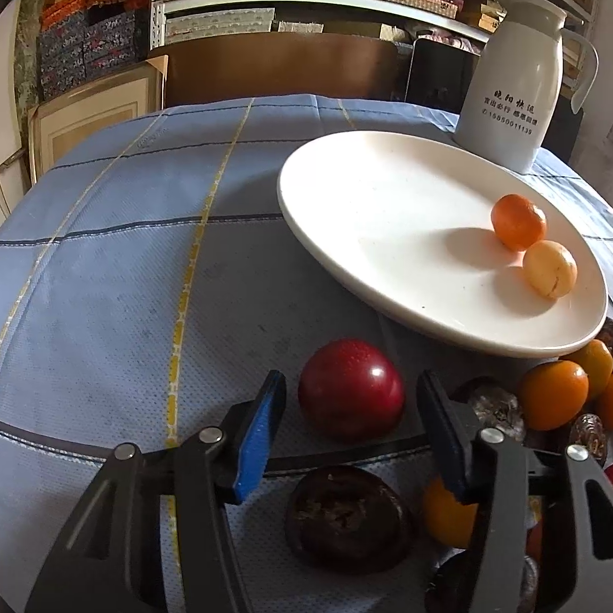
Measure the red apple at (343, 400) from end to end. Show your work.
True size ≈ 3.6 cm
Edges: (316, 428), (387, 357)
Size in the image = √((387 − 316)² + (428 − 357)²) = 100 px
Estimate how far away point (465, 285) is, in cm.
18.1
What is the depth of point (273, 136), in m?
0.322
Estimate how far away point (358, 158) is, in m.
0.251
